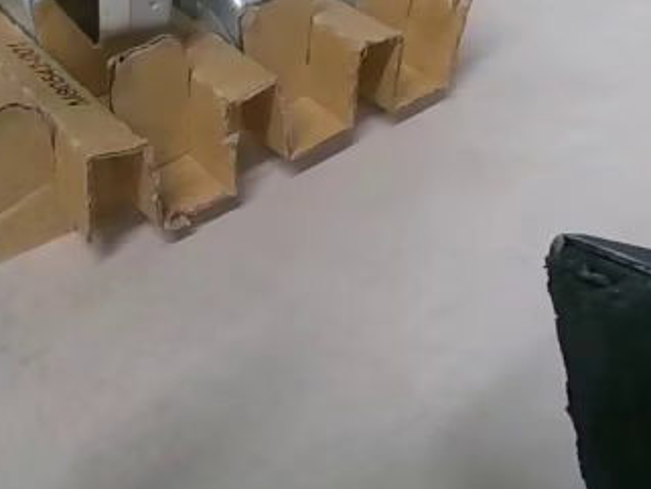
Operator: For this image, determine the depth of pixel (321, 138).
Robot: Approximately 24.7cm.
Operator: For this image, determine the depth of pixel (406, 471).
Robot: Approximately 17.9cm.
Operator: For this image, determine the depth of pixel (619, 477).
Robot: Approximately 9.0cm.
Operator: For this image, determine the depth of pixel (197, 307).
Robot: Approximately 20.9cm.
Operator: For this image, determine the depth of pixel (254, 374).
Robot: Approximately 19.5cm.
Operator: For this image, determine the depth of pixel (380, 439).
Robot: Approximately 18.4cm.
